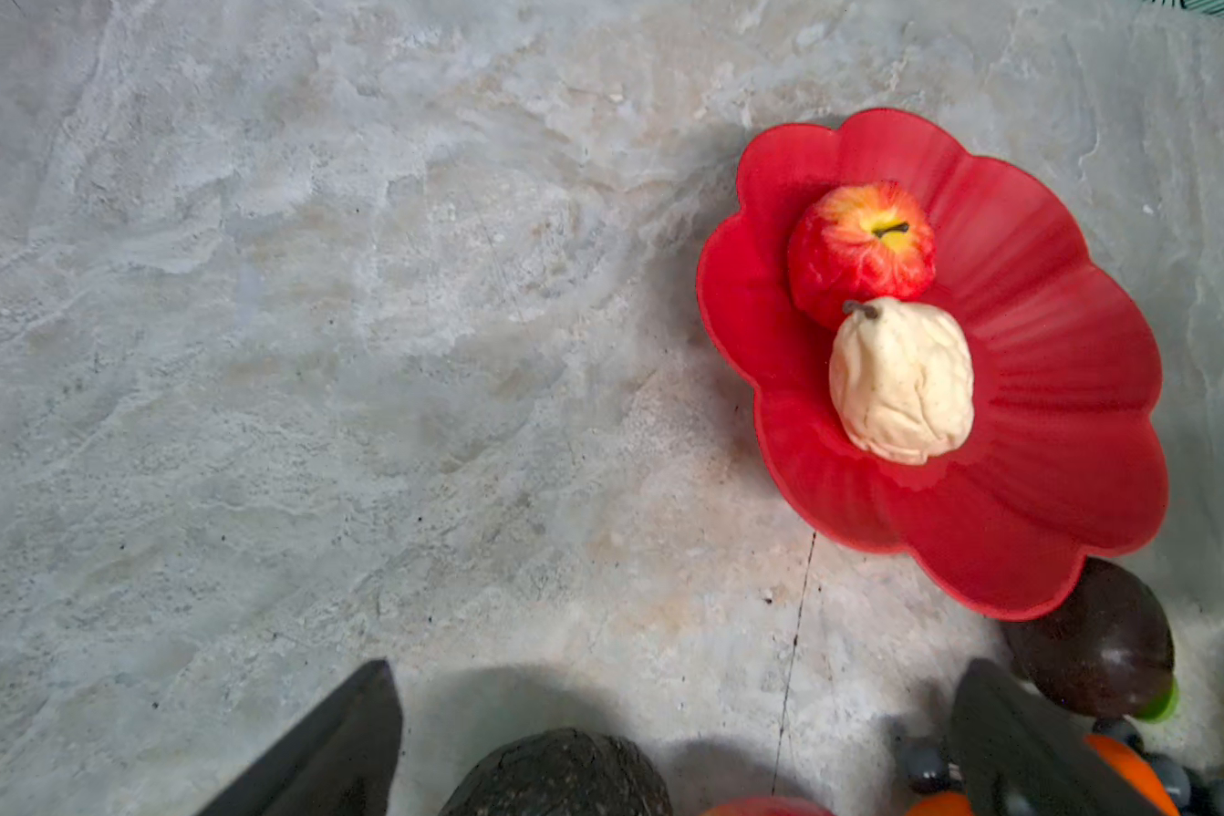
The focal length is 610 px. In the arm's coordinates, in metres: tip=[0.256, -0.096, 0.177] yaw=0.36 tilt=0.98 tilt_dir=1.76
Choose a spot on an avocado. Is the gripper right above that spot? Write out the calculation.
Avocado: pixel (564, 800)
Spot straight below the gripper: (566, 689)
Offset right in the image: about -0.003 m
Offset up in the image: about -0.029 m
Image right, in the arm's axes = (cos(yaw), sin(yaw)) = (cos(0.36), sin(0.36)) = (0.936, 0.352)
Image up, in the arm's axes = (-sin(yaw), cos(yaw)) = (-0.352, 0.936)
Move = offset right * image right + offset up * image up = -0.003 * (0.936, 0.352) + (-0.029) * (-0.352, 0.936) = (0.007, -0.028) m
New position = tip + move = (0.256, -0.096) + (0.007, -0.028) = (0.263, -0.124) m
Distance to move = sqrt(0.007^2 + (-0.028)^2) = 0.029 m
Lined up (within 0.02 m)? 0.029 >= 0.02, so no
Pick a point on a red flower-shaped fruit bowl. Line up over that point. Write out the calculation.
Red flower-shaped fruit bowl: pixel (1050, 491)
Spot straight below the gripper: (566, 689)
Offset right in the image: about 0.233 m
Offset up in the image: about 0.078 m
Image right, in the arm's axes = (cos(yaw), sin(yaw)) = (cos(0.36), sin(0.36)) = (0.936, 0.352)
Image up, in the arm's axes = (-sin(yaw), cos(yaw)) = (-0.352, 0.936)
Move = offset right * image right + offset up * image up = 0.233 * (0.936, 0.352) + 0.078 * (-0.352, 0.936) = (0.191, 0.155) m
New position = tip + move = (0.256, -0.096) + (0.191, 0.155) = (0.447, 0.059) m
Distance to move = sqrt(0.191^2 + 0.155^2) = 0.246 m
Lined up before the move (within 0.02 m)? 0.246 >= 0.02, so no
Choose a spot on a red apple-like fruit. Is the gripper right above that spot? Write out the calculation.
Red apple-like fruit: pixel (862, 248)
Spot straight below the gripper: (566, 689)
Offset right in the image: about 0.119 m
Offset up in the image: about 0.168 m
Image right, in the arm's axes = (cos(yaw), sin(yaw)) = (cos(0.36), sin(0.36)) = (0.936, 0.352)
Image up, in the arm's axes = (-sin(yaw), cos(yaw)) = (-0.352, 0.936)
Move = offset right * image right + offset up * image up = 0.119 * (0.936, 0.352) + 0.168 * (-0.352, 0.936) = (0.052, 0.199) m
New position = tip + move = (0.256, -0.096) + (0.052, 0.199) = (0.308, 0.103) m
Distance to move = sqrt(0.052^2 + 0.199^2) = 0.206 m
Lined up (within 0.02 m)? 0.206 >= 0.02, so no
